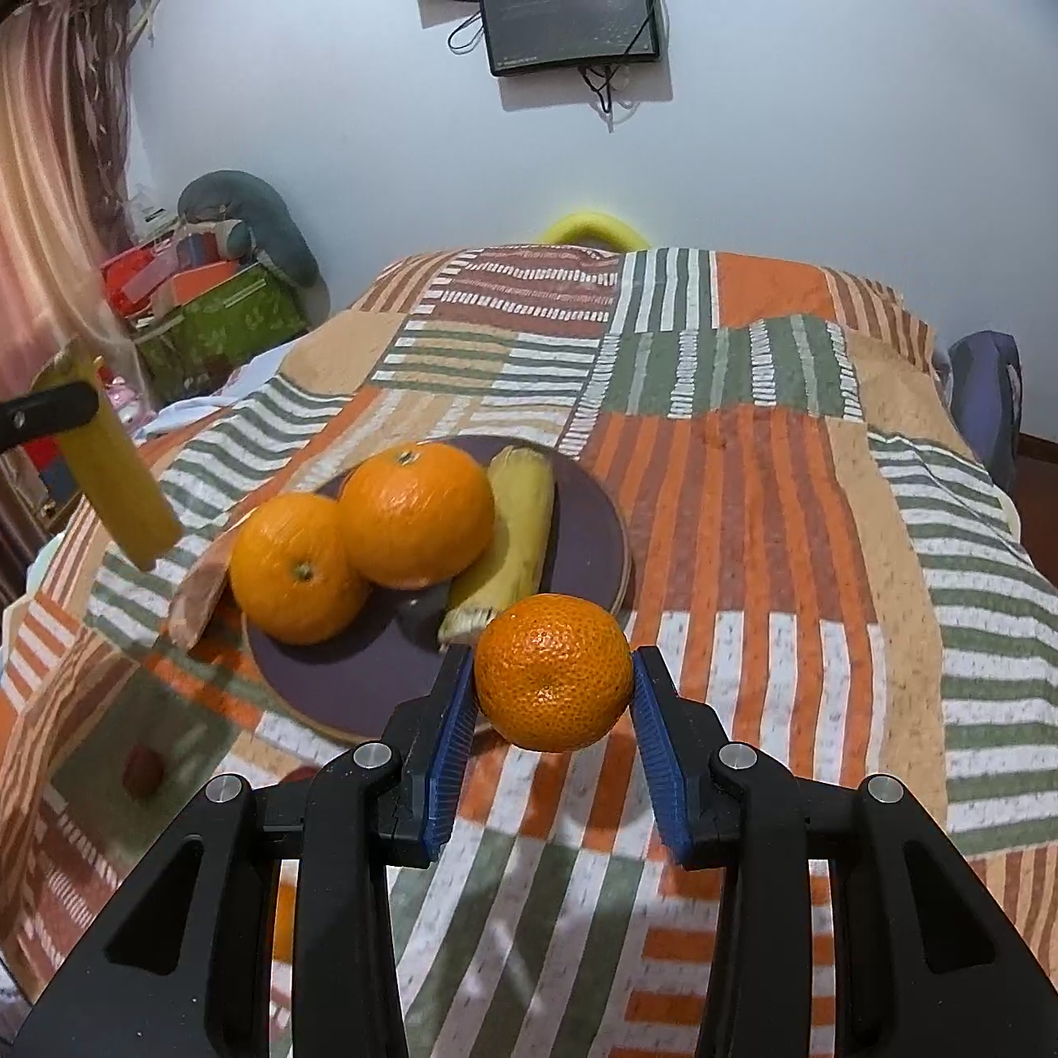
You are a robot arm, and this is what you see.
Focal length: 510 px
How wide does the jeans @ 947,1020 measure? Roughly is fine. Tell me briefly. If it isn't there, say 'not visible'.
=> not visible
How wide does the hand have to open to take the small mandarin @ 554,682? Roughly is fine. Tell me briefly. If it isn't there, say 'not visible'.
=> From the image, the width of the small mandarin @ 554,682 is estimated at 3 centimeters.
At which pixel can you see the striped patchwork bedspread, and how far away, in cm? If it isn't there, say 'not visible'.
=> 768,505, 26 centimeters
